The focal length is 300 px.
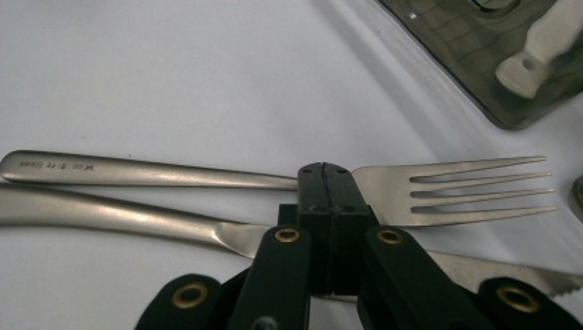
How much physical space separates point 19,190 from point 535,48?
0.187 metres

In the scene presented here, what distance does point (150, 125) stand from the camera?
123mm

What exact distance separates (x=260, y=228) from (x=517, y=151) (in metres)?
0.105

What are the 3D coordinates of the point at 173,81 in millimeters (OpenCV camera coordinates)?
(-51, -37, 131)

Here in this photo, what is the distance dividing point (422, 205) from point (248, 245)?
62mm

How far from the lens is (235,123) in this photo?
123mm

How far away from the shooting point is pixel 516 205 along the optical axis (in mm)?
109

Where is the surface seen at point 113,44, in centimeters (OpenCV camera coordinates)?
(-8.3, -5.7, 13.9)

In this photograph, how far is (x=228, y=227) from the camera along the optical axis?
10.4cm

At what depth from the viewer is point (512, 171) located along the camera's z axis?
4.50 inches

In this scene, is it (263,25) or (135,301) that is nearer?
(135,301)

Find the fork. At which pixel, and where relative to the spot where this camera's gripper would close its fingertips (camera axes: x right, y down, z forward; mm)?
(439,186), offset (45, -1, -4)

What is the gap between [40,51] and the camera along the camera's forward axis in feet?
0.453

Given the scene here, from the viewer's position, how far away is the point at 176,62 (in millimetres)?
135

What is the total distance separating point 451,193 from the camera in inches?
4.37

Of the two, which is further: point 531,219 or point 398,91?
point 398,91

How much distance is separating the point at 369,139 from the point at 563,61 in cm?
6.4

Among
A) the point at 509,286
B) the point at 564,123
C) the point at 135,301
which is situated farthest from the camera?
the point at 564,123
